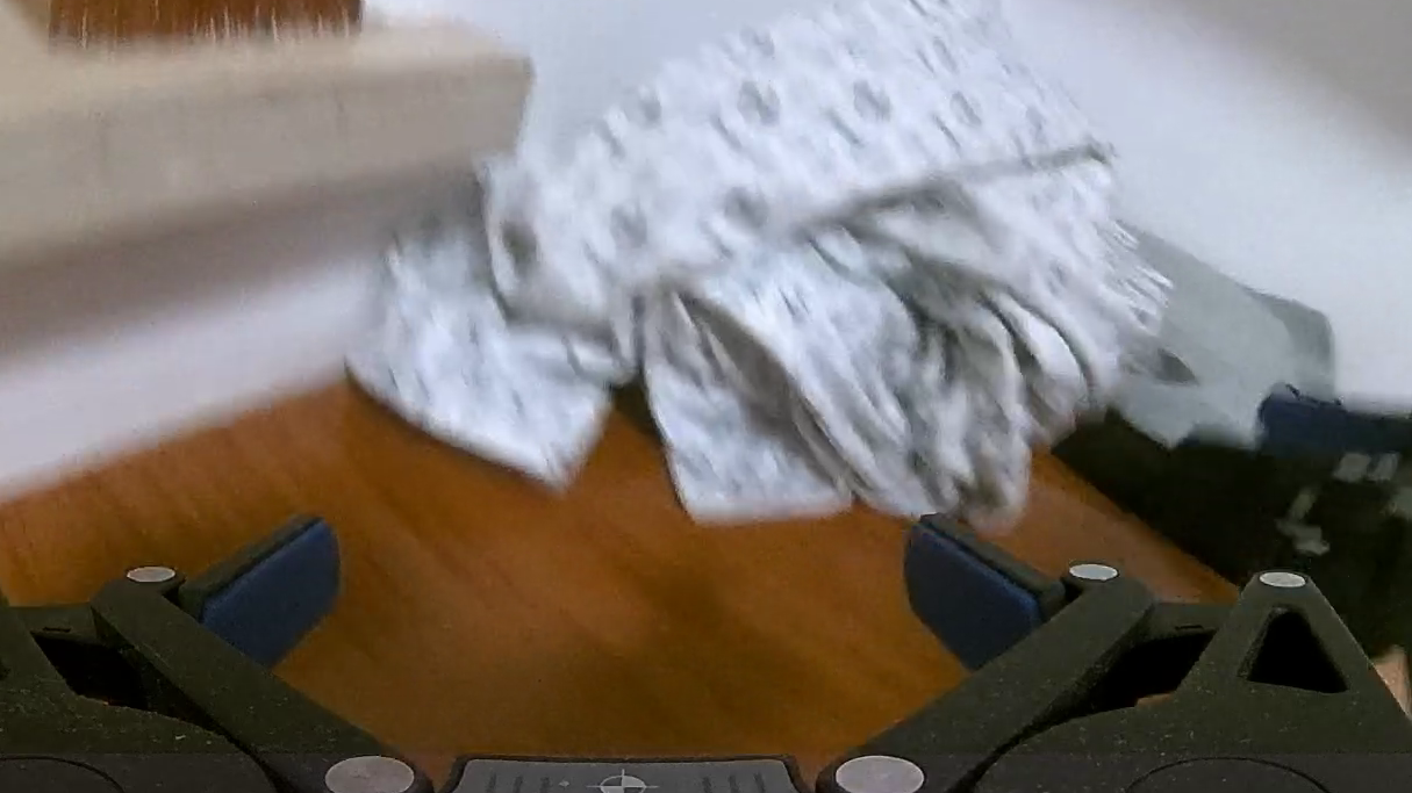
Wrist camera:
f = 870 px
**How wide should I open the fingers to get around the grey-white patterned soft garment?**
Roughly 15 centimetres

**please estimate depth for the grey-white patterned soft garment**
Roughly 26 centimetres

